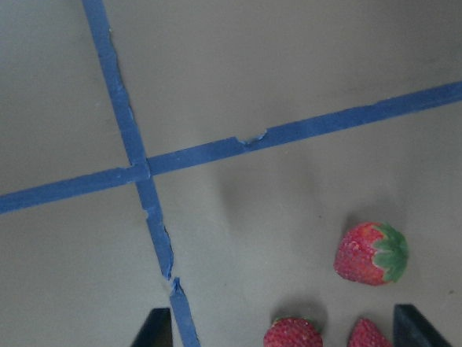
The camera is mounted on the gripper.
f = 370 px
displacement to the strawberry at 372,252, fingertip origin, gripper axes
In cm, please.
Getting the fingertips onto the strawberry at 372,252 requires moving 4.4 cm right, 2.4 cm up and 1.3 cm forward.
